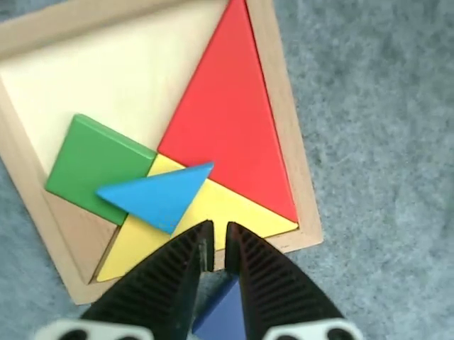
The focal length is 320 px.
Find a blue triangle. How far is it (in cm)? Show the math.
Pixel: (159, 195)
Endpoints: (154, 175), (167, 233)
Span in pixels = sqrt((167 - 154)**2 + (233 - 175)**2) = 59 px
True span ~ 2.5 cm
Distance from the camera = focal length * true span / span in pixels = 320 * 2.5 / 59 = 13.6 cm
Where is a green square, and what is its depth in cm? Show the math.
Pixel: (92, 166)
Endpoints: (80, 206), (116, 133)
Span in pixels = sqrt((116 - 80)**2 + (206 - 133)**2) = 81 px
True span ~ 3.6 cm
Distance from the camera = focal length * true span / span in pixels = 320 * 3.6 / 81 = 14.2 cm
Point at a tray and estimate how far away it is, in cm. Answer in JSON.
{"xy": [280, 121], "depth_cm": 12.9}
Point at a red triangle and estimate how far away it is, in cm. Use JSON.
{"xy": [228, 121], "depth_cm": 12.7}
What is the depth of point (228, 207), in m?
0.138
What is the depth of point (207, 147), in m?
0.130
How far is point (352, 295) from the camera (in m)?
0.161
